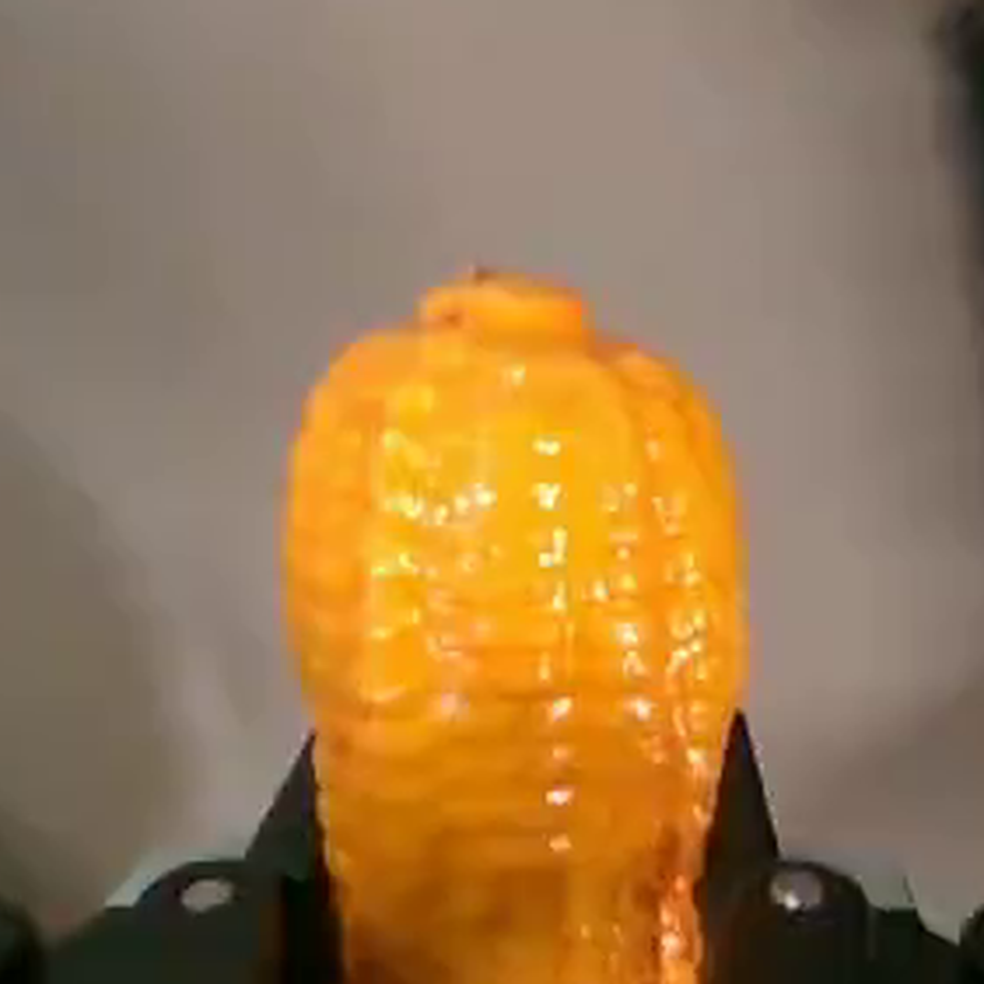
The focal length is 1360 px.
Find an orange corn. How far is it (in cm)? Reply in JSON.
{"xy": [513, 541], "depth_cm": 11.3}
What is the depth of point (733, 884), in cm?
11.3
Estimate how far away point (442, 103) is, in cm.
42.4
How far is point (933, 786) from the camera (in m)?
0.449
